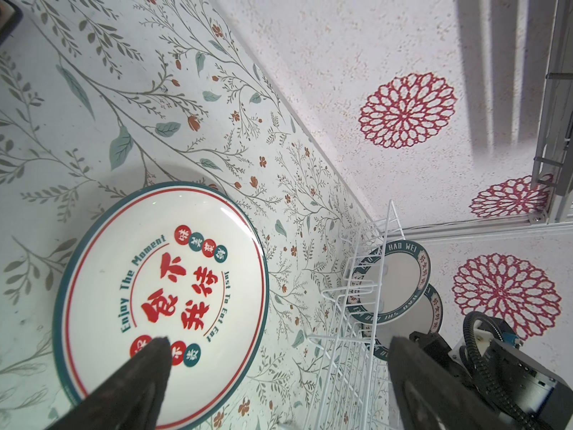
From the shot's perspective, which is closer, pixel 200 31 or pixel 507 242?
pixel 200 31

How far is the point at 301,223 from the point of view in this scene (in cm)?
42.5

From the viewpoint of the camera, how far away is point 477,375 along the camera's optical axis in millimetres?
283

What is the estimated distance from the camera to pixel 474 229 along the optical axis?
2.412 ft

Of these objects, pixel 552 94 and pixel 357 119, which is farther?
pixel 357 119

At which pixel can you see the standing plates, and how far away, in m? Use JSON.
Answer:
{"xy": [399, 283], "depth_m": 0.451}

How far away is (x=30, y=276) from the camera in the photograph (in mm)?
154

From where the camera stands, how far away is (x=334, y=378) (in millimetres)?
437

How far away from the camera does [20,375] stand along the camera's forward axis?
0.475 feet

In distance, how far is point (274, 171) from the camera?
384mm

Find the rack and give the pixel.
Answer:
(351, 326)

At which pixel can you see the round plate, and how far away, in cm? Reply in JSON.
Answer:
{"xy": [164, 291], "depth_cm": 22.0}

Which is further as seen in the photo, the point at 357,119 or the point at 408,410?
the point at 357,119

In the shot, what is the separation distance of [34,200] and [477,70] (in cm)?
57.5

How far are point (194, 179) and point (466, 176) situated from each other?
25.09 inches

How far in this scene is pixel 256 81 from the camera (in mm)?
383

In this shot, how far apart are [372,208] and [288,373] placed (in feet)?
1.86

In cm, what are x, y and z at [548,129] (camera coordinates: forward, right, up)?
(34.1, 35.9, 11.0)

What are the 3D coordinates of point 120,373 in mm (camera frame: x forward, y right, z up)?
(66, -46, -41)

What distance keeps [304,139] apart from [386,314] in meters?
0.34
